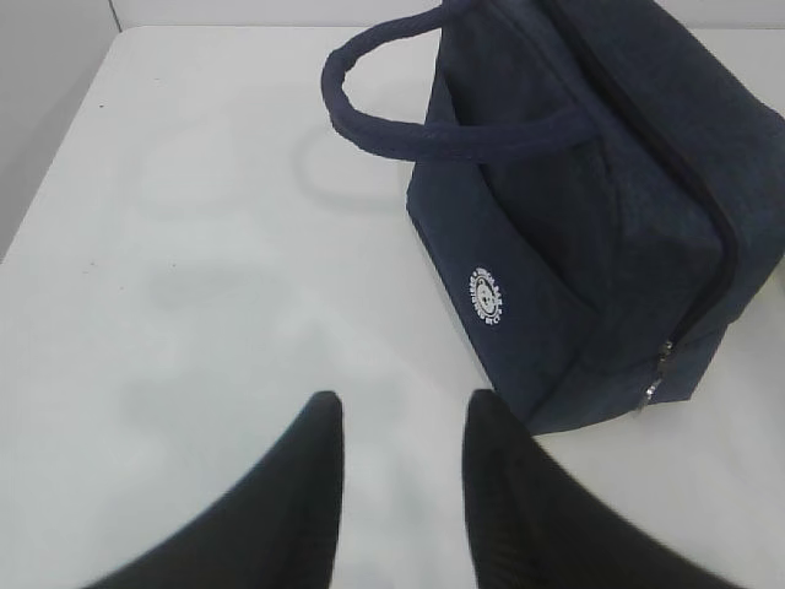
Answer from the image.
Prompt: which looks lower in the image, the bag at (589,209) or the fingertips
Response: In the image, the fingertips appear lower than the bag at (589,209).

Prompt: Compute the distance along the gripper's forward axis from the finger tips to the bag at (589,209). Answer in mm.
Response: It's 159mm.

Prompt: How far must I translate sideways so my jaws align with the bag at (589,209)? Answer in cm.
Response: 8.3cm to the right.

